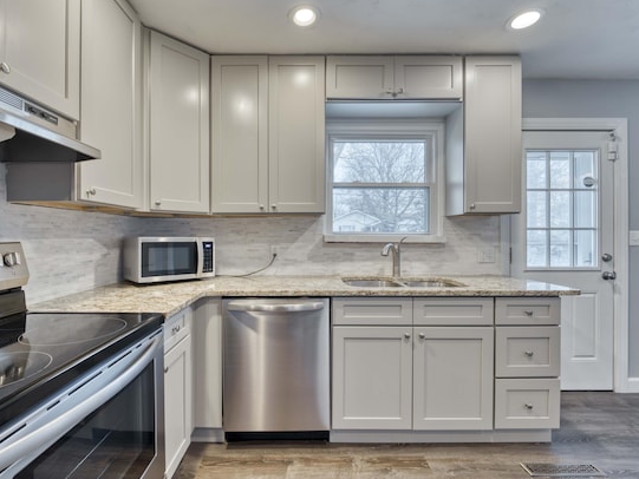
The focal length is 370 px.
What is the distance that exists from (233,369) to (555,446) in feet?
5.98

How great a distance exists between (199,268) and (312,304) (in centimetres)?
79

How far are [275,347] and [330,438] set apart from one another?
617 millimetres

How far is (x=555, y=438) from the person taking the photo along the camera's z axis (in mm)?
2187

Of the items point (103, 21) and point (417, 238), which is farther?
point (417, 238)

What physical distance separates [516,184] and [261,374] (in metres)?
1.93

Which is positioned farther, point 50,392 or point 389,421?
point 389,421

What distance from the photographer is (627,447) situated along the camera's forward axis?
2.12 m

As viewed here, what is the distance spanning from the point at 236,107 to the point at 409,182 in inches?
52.6

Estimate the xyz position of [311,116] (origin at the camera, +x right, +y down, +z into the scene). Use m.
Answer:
(-0.06, -0.78, 2.34)

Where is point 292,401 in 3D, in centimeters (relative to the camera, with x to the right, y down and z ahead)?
(-15, 89, 202)

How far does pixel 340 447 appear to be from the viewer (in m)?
2.05

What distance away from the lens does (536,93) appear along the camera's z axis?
9.19 ft

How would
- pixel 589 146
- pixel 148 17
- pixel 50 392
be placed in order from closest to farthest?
pixel 50 392 < pixel 148 17 < pixel 589 146

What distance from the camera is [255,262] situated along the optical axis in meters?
2.65

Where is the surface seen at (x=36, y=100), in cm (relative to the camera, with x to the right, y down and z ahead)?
(-94, -46, 118)

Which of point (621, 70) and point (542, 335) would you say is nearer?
point (542, 335)

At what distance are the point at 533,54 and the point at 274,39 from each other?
1.64 m

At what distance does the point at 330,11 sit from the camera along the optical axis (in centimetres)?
192

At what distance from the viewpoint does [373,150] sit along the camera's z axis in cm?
279

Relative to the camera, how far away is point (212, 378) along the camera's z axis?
2.00m

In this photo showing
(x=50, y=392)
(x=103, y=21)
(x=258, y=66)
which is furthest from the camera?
(x=258, y=66)

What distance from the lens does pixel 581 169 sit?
111 inches
